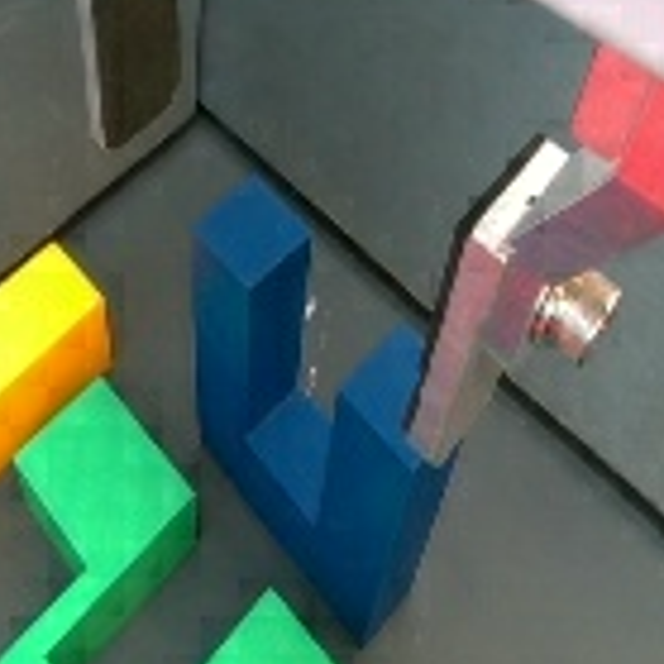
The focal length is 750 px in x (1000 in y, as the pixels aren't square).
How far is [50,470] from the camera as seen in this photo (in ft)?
0.92

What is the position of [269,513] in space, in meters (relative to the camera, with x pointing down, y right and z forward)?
(0.056, -0.026, 0.304)

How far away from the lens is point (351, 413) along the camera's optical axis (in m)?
0.23

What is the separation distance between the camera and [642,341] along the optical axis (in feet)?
1.04

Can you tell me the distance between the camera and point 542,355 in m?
0.35

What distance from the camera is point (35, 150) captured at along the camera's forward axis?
1.224 ft

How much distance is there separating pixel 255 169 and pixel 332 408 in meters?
0.13

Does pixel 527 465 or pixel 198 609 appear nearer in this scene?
pixel 198 609

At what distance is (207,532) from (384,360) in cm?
11.6

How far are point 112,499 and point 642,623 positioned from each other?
21.5cm

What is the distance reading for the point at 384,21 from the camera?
33.6 centimetres

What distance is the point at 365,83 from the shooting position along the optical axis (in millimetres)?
356

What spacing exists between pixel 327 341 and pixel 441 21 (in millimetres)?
119

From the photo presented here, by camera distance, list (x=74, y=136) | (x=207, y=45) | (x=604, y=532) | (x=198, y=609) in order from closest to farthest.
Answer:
1. (x=198, y=609)
2. (x=604, y=532)
3. (x=74, y=136)
4. (x=207, y=45)

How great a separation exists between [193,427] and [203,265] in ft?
0.30

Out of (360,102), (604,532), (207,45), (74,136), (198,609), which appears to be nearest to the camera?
(198,609)

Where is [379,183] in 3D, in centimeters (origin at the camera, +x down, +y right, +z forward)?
(-5.3, 2.2, 37.1)

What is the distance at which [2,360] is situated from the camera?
295mm

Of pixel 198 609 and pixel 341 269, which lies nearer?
pixel 198 609

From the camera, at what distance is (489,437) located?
1.152 feet

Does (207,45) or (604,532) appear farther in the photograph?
(207,45)

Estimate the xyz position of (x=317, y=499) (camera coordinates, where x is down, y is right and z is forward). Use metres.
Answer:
(0.048, -0.006, 0.283)

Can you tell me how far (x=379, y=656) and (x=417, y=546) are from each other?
43 millimetres
